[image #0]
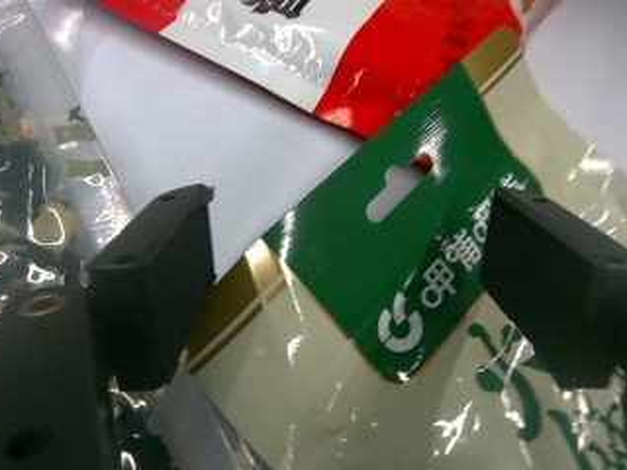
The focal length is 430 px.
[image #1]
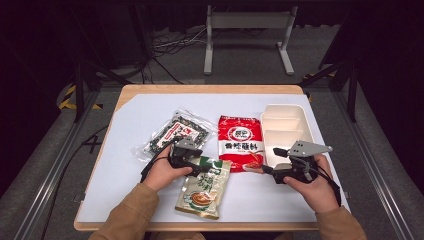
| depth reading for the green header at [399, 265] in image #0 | 0.103 metres |
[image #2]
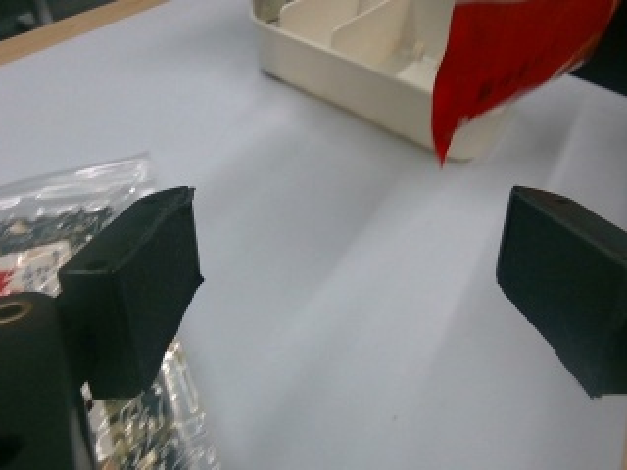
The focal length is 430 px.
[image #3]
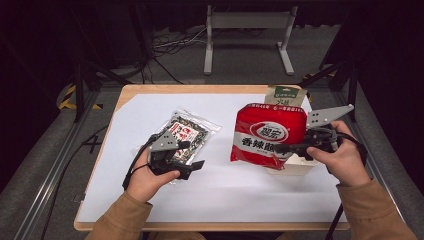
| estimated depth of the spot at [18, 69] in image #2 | 0.358 metres |
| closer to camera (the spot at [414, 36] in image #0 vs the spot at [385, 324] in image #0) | the spot at [385, 324] in image #0 |
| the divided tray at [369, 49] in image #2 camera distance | 0.380 metres |
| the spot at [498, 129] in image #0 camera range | 0.122 metres |
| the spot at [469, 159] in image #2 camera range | 0.332 metres |
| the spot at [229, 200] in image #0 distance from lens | 0.125 metres |
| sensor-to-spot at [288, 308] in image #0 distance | 0.092 metres |
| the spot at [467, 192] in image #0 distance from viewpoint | 0.114 metres |
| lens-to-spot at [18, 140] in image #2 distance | 0.302 metres |
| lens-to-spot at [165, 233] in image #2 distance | 0.089 metres |
